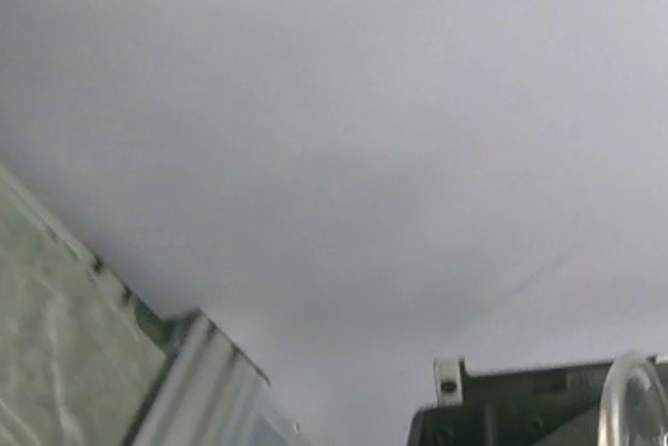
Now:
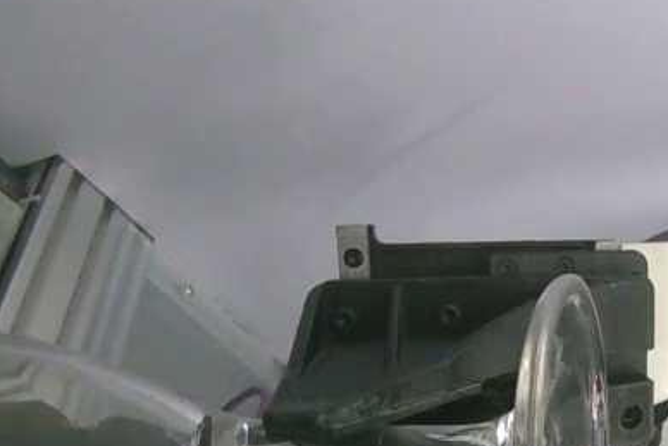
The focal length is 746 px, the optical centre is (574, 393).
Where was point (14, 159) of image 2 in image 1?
[163, 312]
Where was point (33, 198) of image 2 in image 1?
[175, 346]
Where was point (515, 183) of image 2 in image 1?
[593, 330]
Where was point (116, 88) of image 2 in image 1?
[252, 254]
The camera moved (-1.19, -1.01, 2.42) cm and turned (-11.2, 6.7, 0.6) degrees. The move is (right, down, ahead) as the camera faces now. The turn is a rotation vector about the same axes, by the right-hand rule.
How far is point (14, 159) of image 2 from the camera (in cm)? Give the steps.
Match in image 1: (163, 312)
Lens distortion: too large to triangulate
Depth by eye ≈ 53.6 cm
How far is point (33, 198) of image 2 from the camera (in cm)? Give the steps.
Match in image 1: (175, 346)
Lens distortion: too large to triangulate
Depth by eye ≈ 51.6 cm
